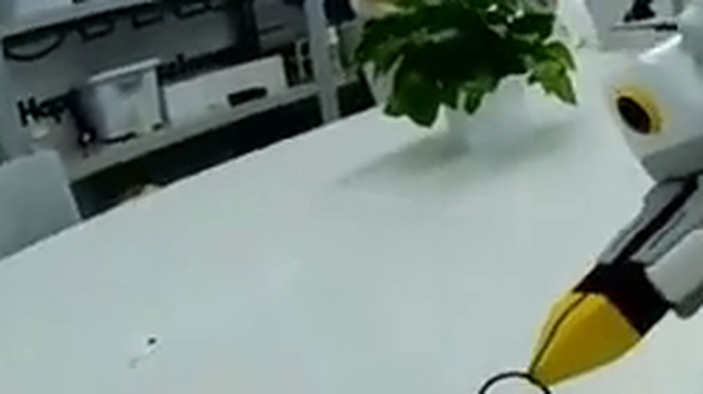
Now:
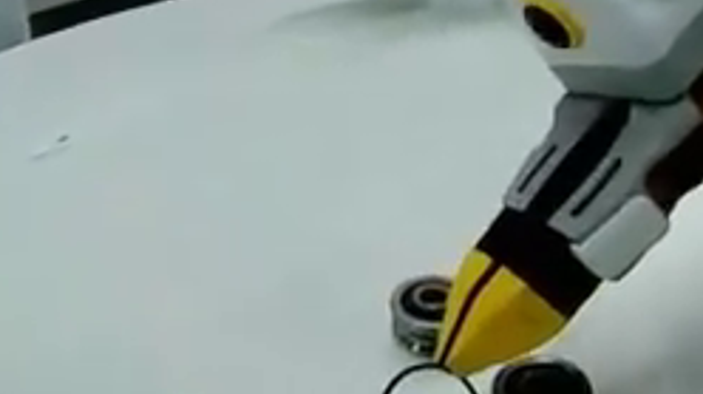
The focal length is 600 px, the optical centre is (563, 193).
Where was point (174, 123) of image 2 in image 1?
[259, 318]
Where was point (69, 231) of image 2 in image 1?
out of view
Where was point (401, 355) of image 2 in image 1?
out of view
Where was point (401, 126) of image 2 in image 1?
[479, 296]
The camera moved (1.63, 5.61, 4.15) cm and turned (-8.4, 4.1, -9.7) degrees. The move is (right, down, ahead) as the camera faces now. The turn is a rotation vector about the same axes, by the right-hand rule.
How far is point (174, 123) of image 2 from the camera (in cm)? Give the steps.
Match in image 1: (259, 318)
Lens distortion: too large to triangulate
Estimated depth ≈ 46.8 cm
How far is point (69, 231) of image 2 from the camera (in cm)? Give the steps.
Match in image 1: out of view, so can't triangulate
Estimated depth ≈ 30.7 cm
